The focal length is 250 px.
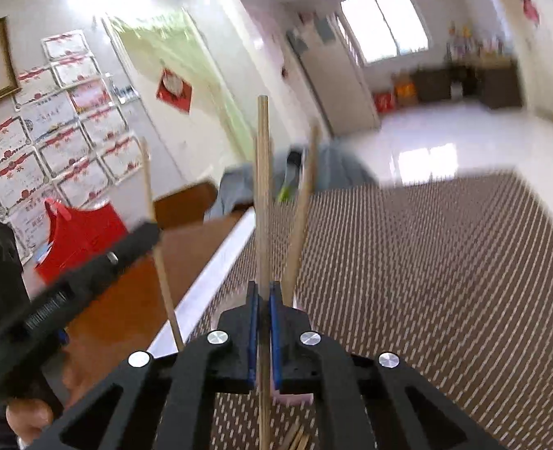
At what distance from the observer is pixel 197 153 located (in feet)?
5.548

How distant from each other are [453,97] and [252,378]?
14.894 feet

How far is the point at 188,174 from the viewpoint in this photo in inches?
61.83

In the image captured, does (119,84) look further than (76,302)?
Yes

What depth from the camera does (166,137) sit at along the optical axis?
4.561 feet

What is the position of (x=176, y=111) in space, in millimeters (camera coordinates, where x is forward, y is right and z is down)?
(1506, -671, -772)

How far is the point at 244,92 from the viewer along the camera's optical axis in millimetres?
2024

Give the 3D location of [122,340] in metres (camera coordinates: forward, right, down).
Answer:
(0.403, -0.307, 0.232)

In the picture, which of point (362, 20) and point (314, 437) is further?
point (362, 20)

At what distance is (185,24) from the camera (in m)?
1.546

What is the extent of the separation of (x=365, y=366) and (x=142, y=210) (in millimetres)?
1308

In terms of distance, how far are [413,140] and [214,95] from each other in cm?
217.4

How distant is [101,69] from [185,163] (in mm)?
830

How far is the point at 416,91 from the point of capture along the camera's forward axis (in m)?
3.156

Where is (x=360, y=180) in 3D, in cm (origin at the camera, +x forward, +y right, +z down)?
(65.5, 22.8, -11.9)

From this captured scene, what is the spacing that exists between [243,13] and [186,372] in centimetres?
254.9

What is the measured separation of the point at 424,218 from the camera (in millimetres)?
362

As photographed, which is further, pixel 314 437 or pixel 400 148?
pixel 400 148

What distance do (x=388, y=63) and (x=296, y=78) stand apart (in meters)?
1.830

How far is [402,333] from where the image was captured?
0.772ft

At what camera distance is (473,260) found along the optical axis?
0.849ft

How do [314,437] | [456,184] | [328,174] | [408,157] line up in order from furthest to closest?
[408,157] > [328,174] > [456,184] > [314,437]

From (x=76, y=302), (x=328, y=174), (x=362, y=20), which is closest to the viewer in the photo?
(x=76, y=302)
